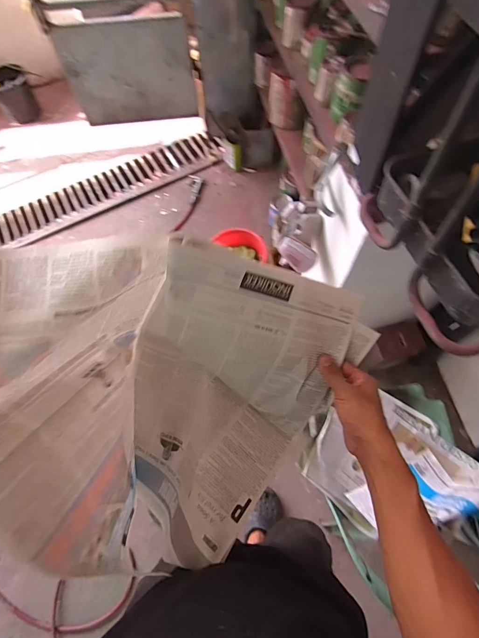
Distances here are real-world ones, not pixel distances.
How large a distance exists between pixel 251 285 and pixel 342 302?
0.148 m

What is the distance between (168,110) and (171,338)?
5.354ft

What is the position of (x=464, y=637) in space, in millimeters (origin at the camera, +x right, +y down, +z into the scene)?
(204, 289, 315)

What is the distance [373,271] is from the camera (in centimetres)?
118.8

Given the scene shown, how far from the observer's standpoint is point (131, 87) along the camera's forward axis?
1.586 m

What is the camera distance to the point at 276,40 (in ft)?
4.198

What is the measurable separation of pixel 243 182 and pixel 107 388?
67.08 inches

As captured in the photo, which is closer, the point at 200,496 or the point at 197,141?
the point at 200,496

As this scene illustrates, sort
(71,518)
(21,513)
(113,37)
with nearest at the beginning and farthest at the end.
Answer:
(21,513) → (71,518) → (113,37)

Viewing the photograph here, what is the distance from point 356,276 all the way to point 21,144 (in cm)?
217.0

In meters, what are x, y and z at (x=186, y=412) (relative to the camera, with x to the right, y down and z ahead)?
(-0.089, 0.158, 0.589)

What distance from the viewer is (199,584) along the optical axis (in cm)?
37.3

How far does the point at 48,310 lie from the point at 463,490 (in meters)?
1.000

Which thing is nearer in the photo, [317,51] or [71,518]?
[71,518]

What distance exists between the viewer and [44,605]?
1289 millimetres

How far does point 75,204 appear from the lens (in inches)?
74.78

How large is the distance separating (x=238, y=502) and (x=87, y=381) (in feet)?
0.888

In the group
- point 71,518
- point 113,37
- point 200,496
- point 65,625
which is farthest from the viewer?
point 113,37

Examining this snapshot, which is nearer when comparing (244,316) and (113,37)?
(244,316)

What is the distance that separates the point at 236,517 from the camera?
48.7 cm

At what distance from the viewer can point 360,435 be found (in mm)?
436

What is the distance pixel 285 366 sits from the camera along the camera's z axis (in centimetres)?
49.9

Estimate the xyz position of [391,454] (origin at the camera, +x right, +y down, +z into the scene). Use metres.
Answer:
(0.180, 0.160, 0.412)
